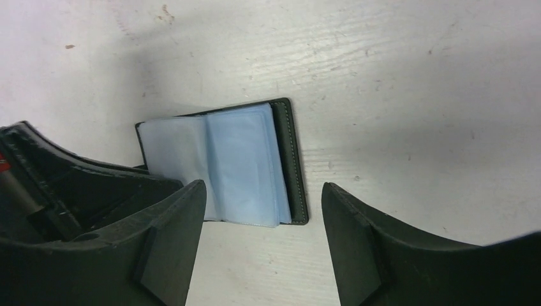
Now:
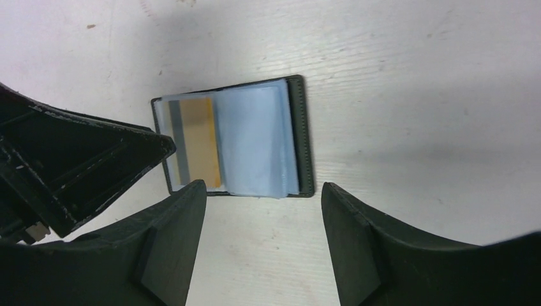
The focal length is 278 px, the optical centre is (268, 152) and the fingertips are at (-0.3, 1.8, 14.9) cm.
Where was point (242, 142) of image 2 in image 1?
[230, 168]
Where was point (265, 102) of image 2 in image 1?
[251, 128]
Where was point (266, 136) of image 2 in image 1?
[255, 161]
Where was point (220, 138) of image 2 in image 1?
[208, 164]
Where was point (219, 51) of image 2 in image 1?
[202, 72]
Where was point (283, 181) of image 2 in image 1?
[275, 208]
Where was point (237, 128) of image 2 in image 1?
[225, 154]
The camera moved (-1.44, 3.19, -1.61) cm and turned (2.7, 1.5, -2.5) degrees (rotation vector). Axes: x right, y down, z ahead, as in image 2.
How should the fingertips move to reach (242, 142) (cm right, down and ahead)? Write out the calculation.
Same point in image 1: (230, 168)
Lens distortion: small
Without the rotation = (230, 168) rotated by (-2.7, -1.5, 2.5) degrees = (221, 179)
Parallax in y = 179 − 142 = 37 px
Pixels from centre = 179 − 152 = 27 px
Depth = (focal length × move down − pixels from centre × move ahead) ÷ parallax = (278 × 3.19 − 27 × (-1.61)) ÷ 37 = (886.82 − (-43.47)) ÷ 37 = 930.29 ÷ 37 = 25.1 cm
Right of the camera = (x − centre x) × depth ÷ focal length = (242 − 268) × 25.1 ÷ 278 = -2.3 cm
Down from the camera = (y − centre y) × depth ÷ focal length = (142 − 152) × 25.1 ÷ 278 = -0.9 cm
Offset = (right, down, depth) − fingertips = (-2.3, -0.9, 25.1) − (-0.3, 1.8, 14.9) = (-2.0, -2.7, 10.2) cm
Between the fingers? no
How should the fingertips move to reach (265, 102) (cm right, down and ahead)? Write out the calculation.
Same point in image 1: (251, 128)
Lens distortion: small
Without the rotation = (251, 128) rotated by (-2.7, -1.5, 2.5) degrees = (245, 140)
Parallax in y = 140 − 102 = 38 px
Pixels from centre = 140 − 152 = -12 px
Depth = (focal length × move down − pixels from centre × move ahead) ÷ parallax = (278 × 3.19 − (-12) × (-1.61)) ÷ 38 = (886.82 − 19.32) ÷ 38 = 867.5 ÷ 38 = 22.8 cm
Right of the camera = (x − centre x) × depth ÷ focal length = (265 − 268) × 22.8 ÷ 278 = -0.2 cm
Down from the camera = (y − centre y) × depth ÷ focal length = (102 − 152) × 22.8 ÷ 278 = -4.1 cm
Offset = (right, down, depth) − fingertips = (-0.2, -4.1, 22.8) − (-0.3, 1.8, 14.9) = (0.1, -5.9, 7.9) cm
Between the fingers? no
